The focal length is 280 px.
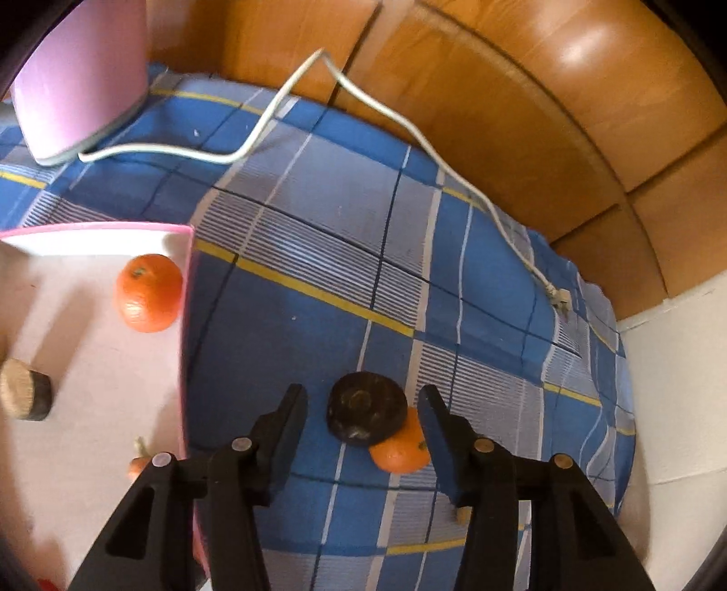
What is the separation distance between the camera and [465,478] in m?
0.061

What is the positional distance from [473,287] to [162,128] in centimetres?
31.8

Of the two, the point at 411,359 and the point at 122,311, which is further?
the point at 411,359

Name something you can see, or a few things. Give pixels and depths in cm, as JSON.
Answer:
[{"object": "pink-rimmed box", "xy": [184, 318], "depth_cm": 11.0}, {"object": "orange", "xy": [402, 448], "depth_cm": 13.4}, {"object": "dark round fruit", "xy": [366, 414], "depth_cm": 13.1}]

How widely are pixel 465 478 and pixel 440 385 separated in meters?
0.134

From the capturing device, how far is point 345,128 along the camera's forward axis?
23.2cm

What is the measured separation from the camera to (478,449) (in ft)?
0.223

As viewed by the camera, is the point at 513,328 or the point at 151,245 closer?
the point at 151,245

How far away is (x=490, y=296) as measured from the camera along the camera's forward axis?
242 millimetres

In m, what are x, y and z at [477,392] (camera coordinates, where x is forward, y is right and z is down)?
(0.205, 0.094, 0.061)

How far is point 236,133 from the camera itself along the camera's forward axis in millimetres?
182

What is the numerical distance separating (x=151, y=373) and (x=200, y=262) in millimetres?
70

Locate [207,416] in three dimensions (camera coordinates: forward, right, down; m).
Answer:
(0.123, -0.079, 0.052)

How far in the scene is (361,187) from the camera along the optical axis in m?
0.219

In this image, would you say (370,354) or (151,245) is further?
(370,354)

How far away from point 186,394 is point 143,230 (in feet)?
0.290

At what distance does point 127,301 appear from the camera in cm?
9.5

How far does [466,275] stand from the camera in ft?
0.782
